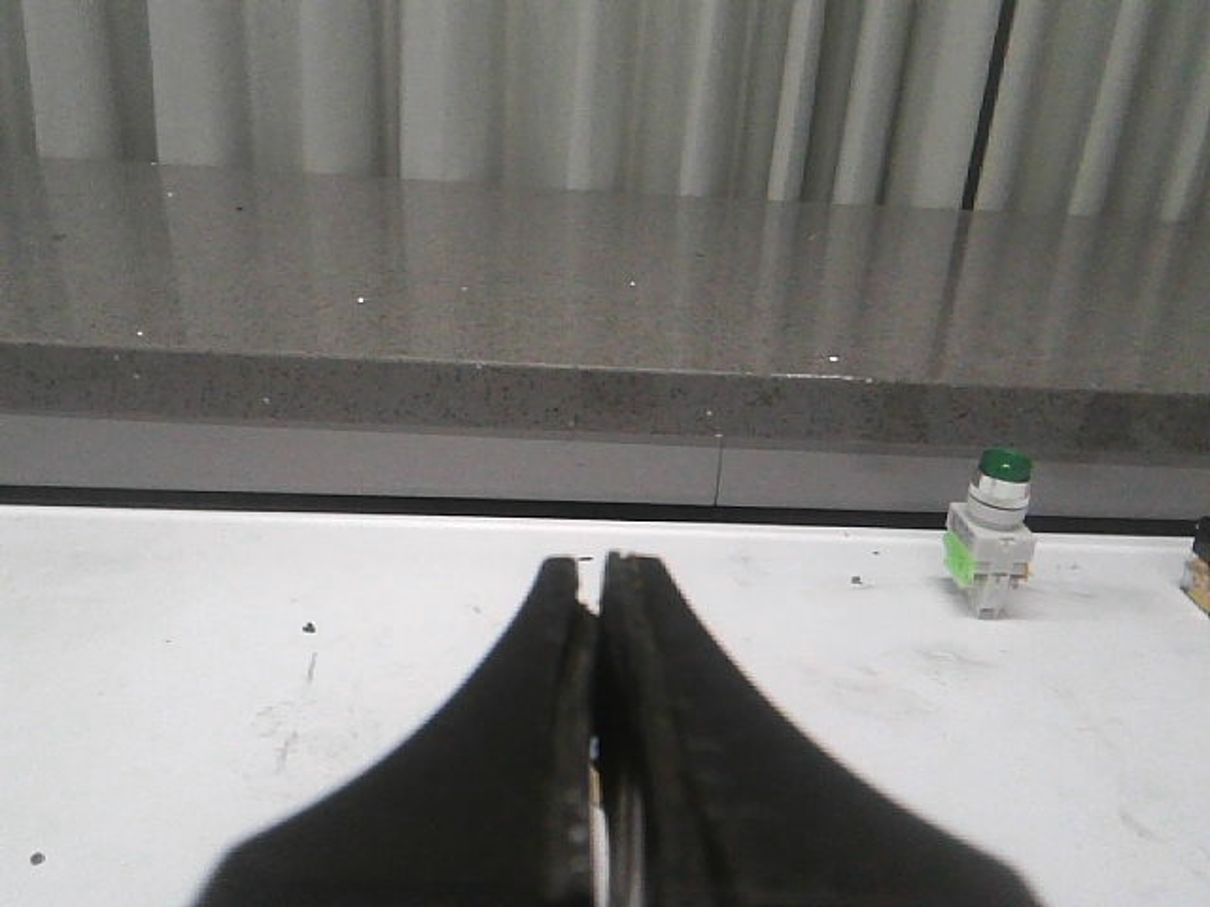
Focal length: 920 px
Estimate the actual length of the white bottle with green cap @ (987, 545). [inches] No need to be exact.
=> Roughly 3 inches at its longest.
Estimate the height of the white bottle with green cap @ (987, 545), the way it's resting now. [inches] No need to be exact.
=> I'd say 3 inches.
